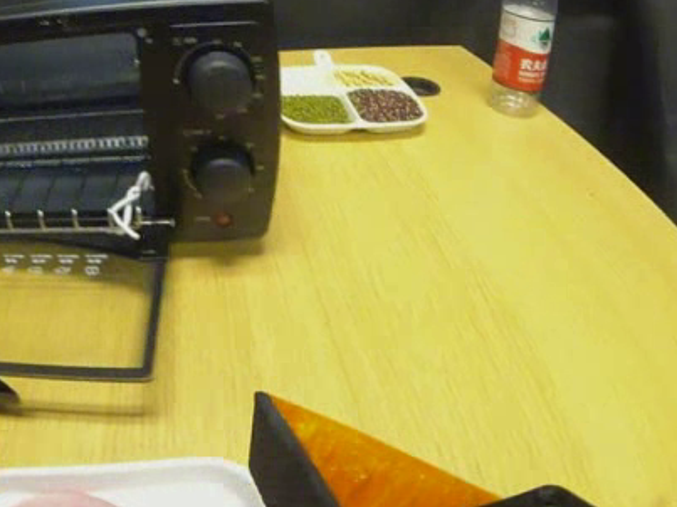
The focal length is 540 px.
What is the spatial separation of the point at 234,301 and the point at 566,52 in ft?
2.434

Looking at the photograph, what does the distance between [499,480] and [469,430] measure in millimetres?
40

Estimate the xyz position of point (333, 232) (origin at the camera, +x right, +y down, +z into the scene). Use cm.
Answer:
(-0.3, -1.7, 39.0)

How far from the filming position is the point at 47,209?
29.4cm

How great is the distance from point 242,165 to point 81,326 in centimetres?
14.5

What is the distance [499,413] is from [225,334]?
0.563ft

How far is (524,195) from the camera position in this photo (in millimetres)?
456

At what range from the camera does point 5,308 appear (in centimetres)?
28.9

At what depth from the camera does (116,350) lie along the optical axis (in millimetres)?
283

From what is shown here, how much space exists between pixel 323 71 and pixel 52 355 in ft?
1.561

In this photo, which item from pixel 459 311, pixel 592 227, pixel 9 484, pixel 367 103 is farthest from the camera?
pixel 367 103

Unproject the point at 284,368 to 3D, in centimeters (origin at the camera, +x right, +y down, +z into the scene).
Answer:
(-2.6, 7.3, 29.6)

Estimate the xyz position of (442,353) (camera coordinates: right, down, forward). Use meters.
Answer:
(0.066, 0.068, 0.318)

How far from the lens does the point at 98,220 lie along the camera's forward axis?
29.9cm

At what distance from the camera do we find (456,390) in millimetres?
298

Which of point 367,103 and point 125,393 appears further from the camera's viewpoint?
point 367,103

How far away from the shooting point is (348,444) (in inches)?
5.03

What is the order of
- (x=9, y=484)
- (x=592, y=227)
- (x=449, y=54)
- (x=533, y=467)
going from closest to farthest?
1. (x=9, y=484)
2. (x=533, y=467)
3. (x=592, y=227)
4. (x=449, y=54)

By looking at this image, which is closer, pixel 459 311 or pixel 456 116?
pixel 459 311

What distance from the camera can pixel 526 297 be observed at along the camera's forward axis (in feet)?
1.188

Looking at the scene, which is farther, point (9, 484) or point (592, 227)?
point (592, 227)

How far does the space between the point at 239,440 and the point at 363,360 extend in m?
0.088

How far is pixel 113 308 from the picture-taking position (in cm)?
30.6
